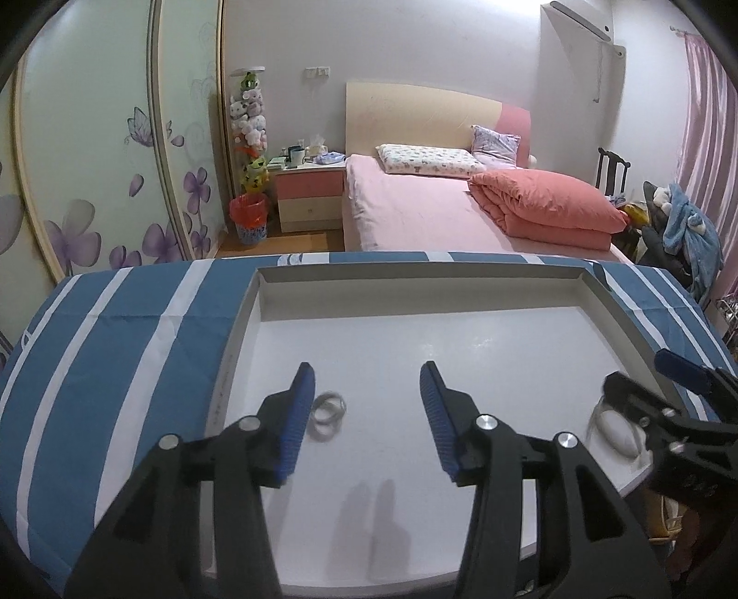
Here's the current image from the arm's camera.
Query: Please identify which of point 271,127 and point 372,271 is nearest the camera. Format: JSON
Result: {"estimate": "point 372,271"}
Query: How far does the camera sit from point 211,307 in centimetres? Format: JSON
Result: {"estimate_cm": 22.2}
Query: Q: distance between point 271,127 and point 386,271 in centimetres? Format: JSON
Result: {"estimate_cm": 198.5}
